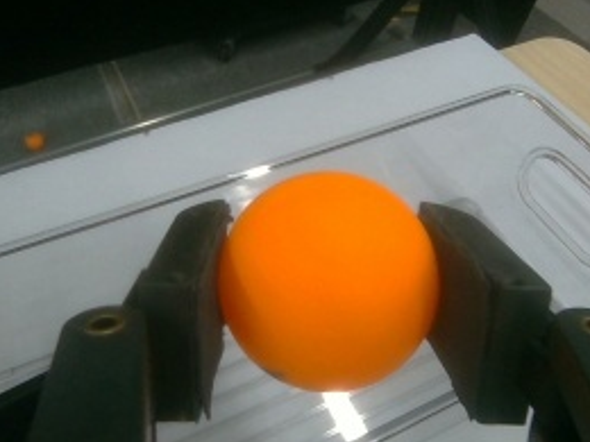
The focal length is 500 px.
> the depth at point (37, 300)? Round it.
18 cm
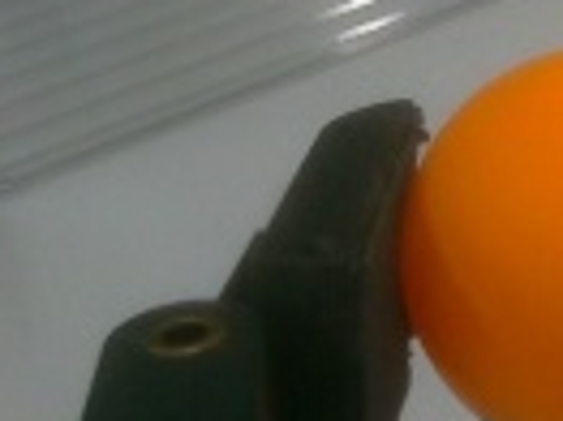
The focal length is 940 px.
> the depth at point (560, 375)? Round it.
7 cm
